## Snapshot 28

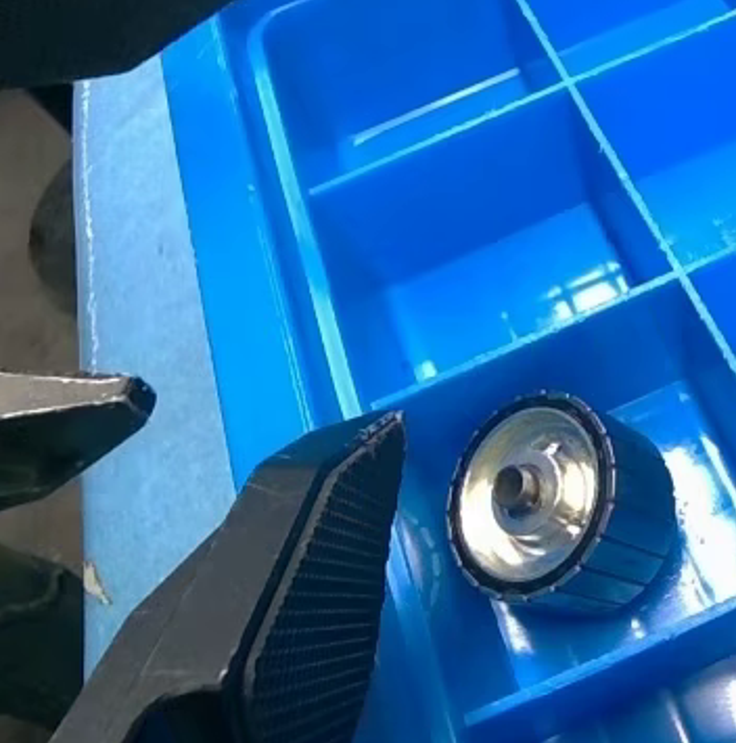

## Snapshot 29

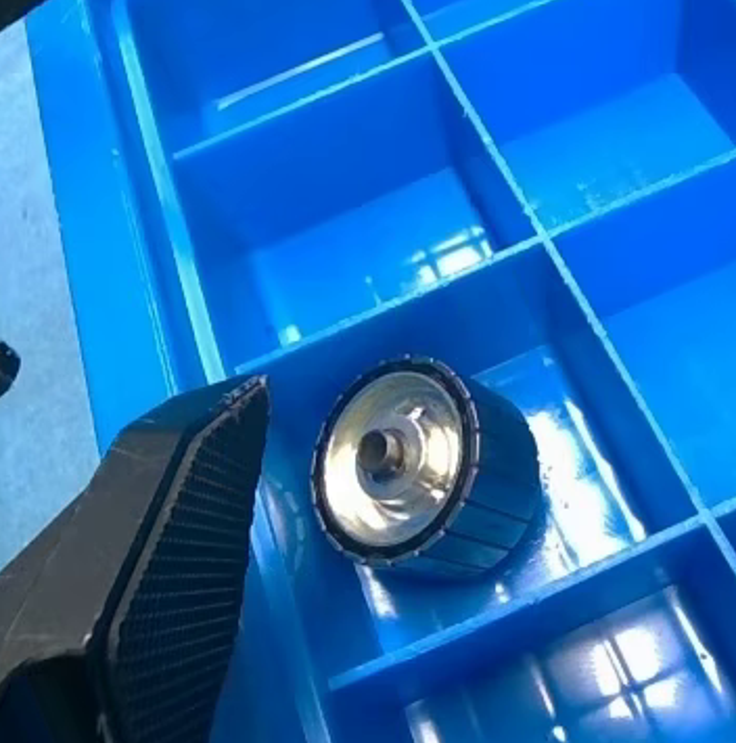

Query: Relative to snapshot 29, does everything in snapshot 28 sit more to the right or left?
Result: right
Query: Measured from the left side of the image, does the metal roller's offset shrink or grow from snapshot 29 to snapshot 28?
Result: grow
